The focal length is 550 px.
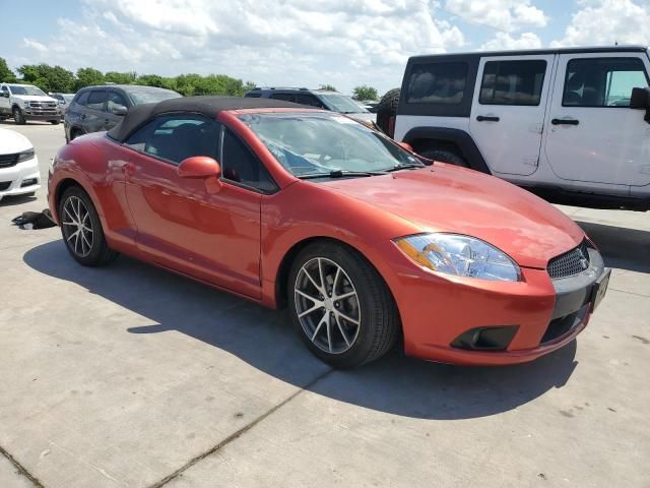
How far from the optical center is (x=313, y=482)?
2135mm

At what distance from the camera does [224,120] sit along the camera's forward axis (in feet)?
11.6

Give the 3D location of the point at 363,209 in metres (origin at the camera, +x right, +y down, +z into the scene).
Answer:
(0.20, -0.17, 2.81)

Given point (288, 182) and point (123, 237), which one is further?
point (123, 237)

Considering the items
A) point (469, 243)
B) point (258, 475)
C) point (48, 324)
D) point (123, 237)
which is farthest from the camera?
point (123, 237)

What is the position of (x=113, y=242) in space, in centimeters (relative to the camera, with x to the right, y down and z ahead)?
(-164, -1, 425)

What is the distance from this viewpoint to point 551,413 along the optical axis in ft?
8.68

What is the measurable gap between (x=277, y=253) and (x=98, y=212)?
193 centimetres

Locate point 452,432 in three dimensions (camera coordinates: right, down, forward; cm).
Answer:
(58, 85, 248)

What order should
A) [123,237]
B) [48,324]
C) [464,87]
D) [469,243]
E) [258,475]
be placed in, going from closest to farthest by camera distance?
[258,475] < [469,243] < [48,324] < [123,237] < [464,87]

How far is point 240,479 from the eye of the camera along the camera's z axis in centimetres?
215

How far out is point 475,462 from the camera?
2.28 metres

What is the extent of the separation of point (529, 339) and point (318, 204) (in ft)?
4.15

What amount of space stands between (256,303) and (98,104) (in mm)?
9131

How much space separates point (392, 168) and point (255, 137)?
38.6 inches

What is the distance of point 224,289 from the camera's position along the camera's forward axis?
138 inches

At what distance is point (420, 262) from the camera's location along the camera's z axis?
8.54 feet

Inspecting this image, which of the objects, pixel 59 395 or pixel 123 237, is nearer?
pixel 59 395

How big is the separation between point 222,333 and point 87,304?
1.10m

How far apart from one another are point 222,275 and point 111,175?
4.50 feet

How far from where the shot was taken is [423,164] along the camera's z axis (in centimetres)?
414

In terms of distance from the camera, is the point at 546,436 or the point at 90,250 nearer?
the point at 546,436

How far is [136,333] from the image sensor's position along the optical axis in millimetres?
3381
